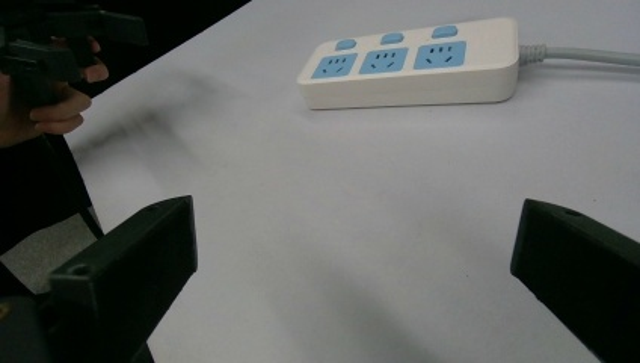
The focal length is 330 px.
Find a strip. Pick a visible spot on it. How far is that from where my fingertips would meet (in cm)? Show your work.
Where the fingertips would meet: pixel (345, 200), depth ≈ 11.2 cm
Strip: pixel (411, 62), depth ≈ 24.3 cm
Ahead = object depth - fingertip depth = 24.3 - 11.2 = 13.1 cm
Right of the fingertips ≈ 5.9 cm
Down from the fingertips ≈ -9.4 cm
Total distance = √(ahead² + right² + down²) = √(13.1² + 5.9² + (-9.4)²) = 17.2 cm
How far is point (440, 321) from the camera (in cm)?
15.3
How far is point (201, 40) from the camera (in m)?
0.528
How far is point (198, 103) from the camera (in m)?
0.380
